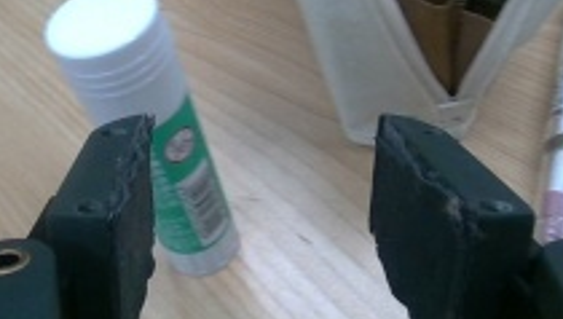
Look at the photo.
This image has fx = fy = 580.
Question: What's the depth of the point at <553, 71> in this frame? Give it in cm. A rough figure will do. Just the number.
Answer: 22

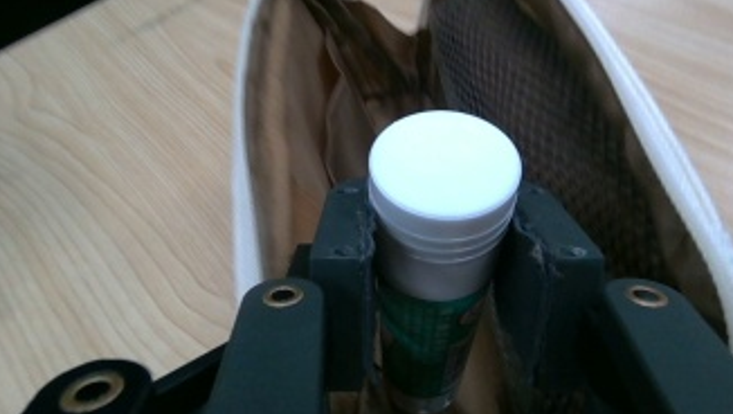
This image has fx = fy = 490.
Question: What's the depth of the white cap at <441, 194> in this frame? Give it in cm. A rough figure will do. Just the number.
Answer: 8

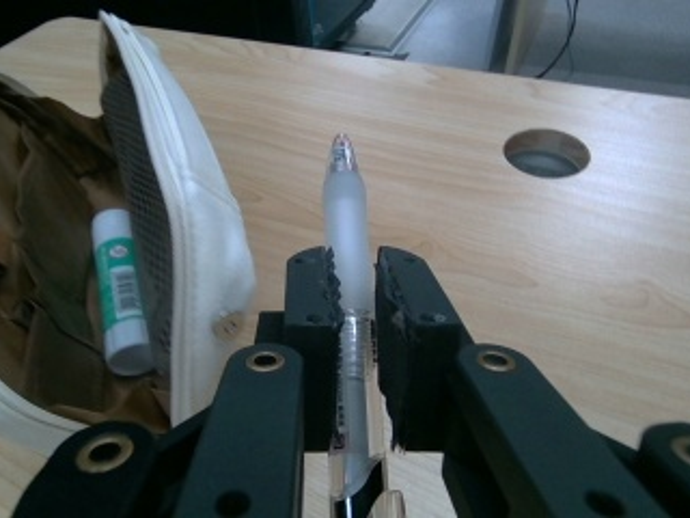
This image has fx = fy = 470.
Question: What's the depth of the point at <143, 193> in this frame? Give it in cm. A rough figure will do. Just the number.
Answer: 21

